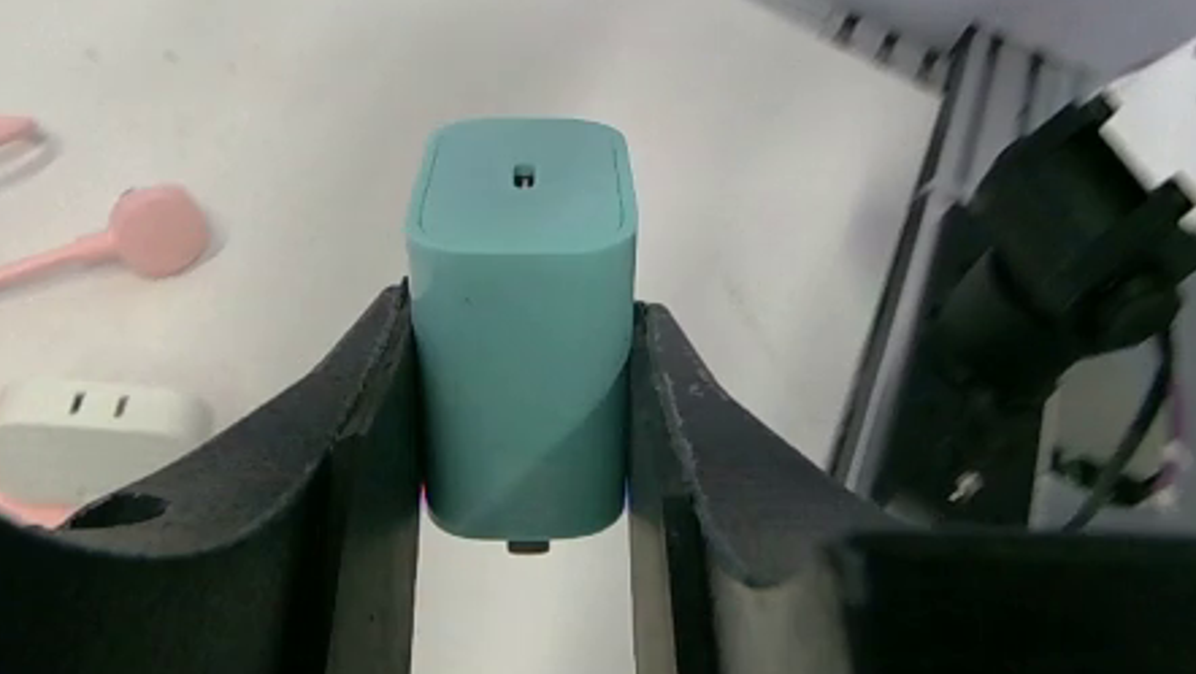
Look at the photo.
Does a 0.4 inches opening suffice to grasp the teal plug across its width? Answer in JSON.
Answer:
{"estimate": false}
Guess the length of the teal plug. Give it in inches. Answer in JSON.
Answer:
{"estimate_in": 2.1}
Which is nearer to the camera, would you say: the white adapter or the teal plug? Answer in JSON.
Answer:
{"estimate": "teal plug"}
